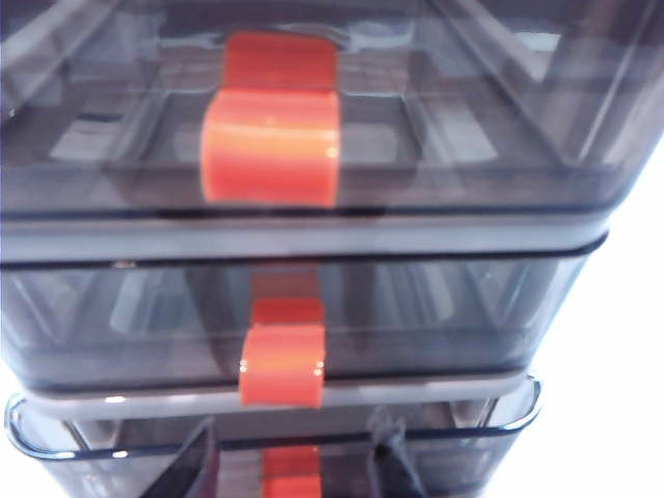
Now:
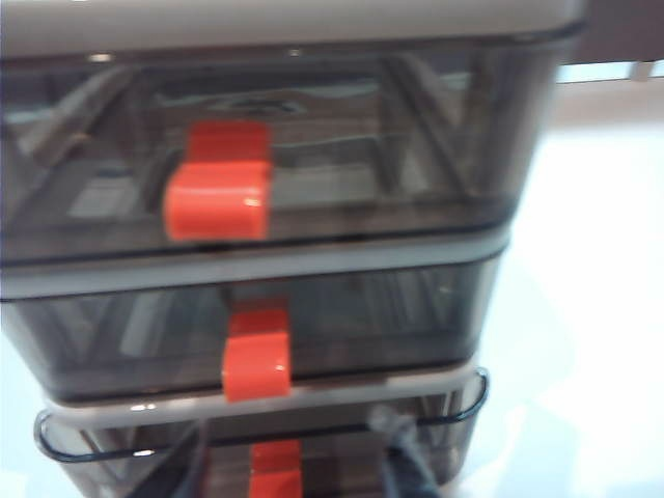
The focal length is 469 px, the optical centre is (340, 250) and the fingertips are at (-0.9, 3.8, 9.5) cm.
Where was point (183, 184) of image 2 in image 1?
[223, 119]
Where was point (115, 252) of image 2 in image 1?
[112, 211]
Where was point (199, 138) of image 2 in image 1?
[239, 56]
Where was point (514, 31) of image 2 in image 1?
out of view
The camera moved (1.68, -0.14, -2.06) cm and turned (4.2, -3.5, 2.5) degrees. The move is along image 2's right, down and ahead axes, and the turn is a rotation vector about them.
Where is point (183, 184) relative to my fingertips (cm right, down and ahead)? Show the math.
Match in image 1: (223, 119)
Lens distortion: small
With the camera's turn undone = (223, 119) rotated by (-4.2, 3.5, -2.5) degrees = (250, 161)
Shift in x = 250 - 183 = 67 px
Pixels from centre = 250 - 340 = -90 px
Depth = (focal length × move right - pixels from centre × move ahead) / shift = (469 × 1.68 - (-90) × (-2.06)) / 67 = (787.92 - 185.4) / 67 = 602.52 / 67 = 9.0 cm
Right of the camera = (x - centre x) × depth / focal length = (183 - 340) × 9.0 / 469 = -3.0 cm
Down from the camera = (y - centre y) × depth / focal length = (184 - 250) × 9.0 / 469 = -1.3 cm
From the fingertips = (right, down, depth) - fingertips = (-3.0, -1.3, 9.0) - (-0.9, 3.8, 9.5) = (-2.1, -5.1, -0.5) cm
Would closing now pinch that exact spot? no
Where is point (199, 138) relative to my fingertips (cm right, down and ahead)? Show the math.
Match in image 1: (239, 56)
Lens distortion: small
With the camera's turn undone = (239, 56) rotated by (-4.2, 3.5, -2.5) degrees = (264, 101)
Shift in x = 264 - 199 = 65 px
Pixels from centre = 264 - 340 = -76 px
Depth = (focal length × move right - pixels from centre × move ahead) / shift = (469 × 1.68 - (-76) × (-2.06)) / 65 = (787.92 - 156.56) / 65 = 631.36 / 65 = 9.7 cm
Right of the camera = (x - centre x) × depth / focal length = (199 - 340) × 9.7 / 469 = -2.9 cm
Down from the camera = (y - centre y) × depth / focal length = (138 - 250) × 9.7 / 469 = -2.3 cm
From the fingertips = (right, down, depth) - fingertips = (-2.9, -2.3, 9.7) - (-0.9, 3.8, 9.5) = (-2.0, -6.1, 0.2) cm
Would closing now pinch that exact spot? no
